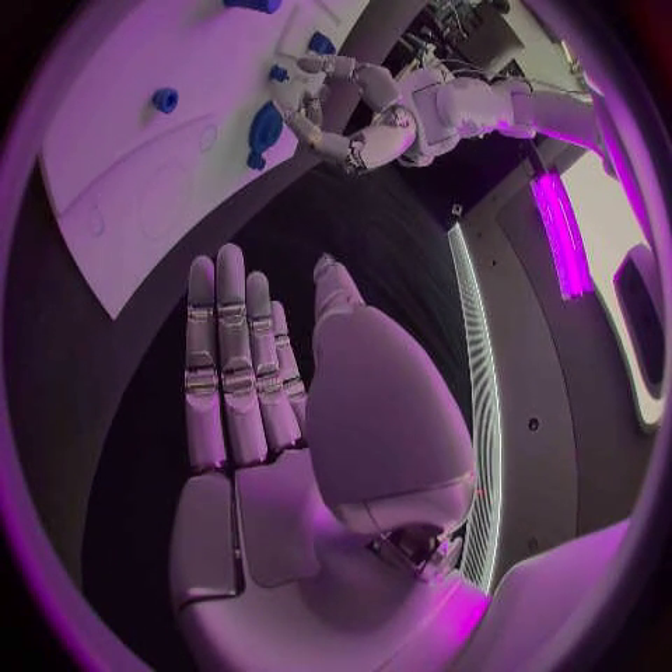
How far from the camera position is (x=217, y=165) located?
0.161m

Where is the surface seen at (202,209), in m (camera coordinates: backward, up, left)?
(-0.182, 0.125, 0.160)

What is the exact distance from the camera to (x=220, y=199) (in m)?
0.206

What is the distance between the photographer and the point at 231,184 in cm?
20.9

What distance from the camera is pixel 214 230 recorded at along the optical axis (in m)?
0.256

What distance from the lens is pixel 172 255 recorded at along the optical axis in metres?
0.185

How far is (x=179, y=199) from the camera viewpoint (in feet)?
0.448

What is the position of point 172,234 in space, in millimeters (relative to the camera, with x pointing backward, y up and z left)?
(-154, 90, 176)

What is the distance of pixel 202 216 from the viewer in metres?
0.189

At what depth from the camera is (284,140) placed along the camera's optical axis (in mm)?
260

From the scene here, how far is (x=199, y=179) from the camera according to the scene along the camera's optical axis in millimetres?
148
